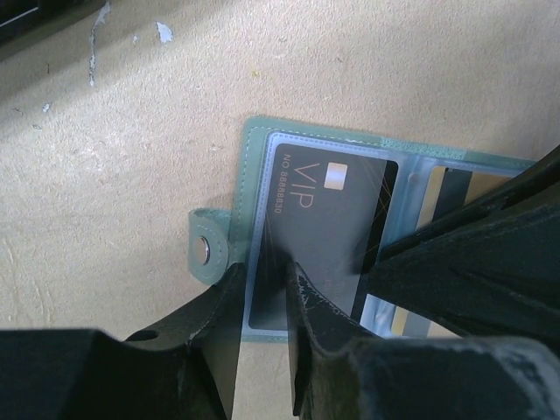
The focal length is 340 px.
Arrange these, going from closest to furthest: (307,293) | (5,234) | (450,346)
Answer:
1. (450,346)
2. (307,293)
3. (5,234)

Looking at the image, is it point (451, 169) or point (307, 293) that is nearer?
point (307, 293)

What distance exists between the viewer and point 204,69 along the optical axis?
133 mm

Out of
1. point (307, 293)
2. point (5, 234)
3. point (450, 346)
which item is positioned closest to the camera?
point (450, 346)

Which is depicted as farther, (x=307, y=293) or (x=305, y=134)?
(x=305, y=134)

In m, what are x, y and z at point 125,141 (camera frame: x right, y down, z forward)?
(-0.064, -0.029, 0.135)

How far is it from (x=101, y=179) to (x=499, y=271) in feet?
0.505

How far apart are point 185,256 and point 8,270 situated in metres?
0.073

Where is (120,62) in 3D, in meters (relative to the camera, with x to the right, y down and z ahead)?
(-0.062, -0.057, 0.128)

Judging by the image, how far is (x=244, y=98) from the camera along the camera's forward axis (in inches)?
5.44

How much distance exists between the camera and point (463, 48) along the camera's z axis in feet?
0.479

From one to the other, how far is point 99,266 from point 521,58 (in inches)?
8.21

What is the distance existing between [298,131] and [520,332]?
11.0 cm

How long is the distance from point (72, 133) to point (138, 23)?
4.9 centimetres

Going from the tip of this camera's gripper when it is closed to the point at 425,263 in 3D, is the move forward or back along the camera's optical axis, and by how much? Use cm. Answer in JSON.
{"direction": "back", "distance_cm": 1.9}

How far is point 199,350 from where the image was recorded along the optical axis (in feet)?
0.200

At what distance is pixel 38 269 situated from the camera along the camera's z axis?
14.4 cm

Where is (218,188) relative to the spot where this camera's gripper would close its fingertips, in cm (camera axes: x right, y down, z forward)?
(-2.0, -3.5, -0.2)

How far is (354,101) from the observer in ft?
0.475

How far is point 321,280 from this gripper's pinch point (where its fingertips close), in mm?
28

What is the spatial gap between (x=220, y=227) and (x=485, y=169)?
0.123m

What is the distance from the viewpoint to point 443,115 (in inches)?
6.00

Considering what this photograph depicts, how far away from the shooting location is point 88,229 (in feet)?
0.467

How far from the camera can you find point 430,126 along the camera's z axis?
0.502ft

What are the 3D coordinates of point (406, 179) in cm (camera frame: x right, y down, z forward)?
(5.3, -1.5, 14.9)

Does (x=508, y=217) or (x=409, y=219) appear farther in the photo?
(x=409, y=219)

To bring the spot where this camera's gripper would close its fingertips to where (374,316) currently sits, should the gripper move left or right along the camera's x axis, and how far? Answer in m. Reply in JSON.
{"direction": "right", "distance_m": 0.053}
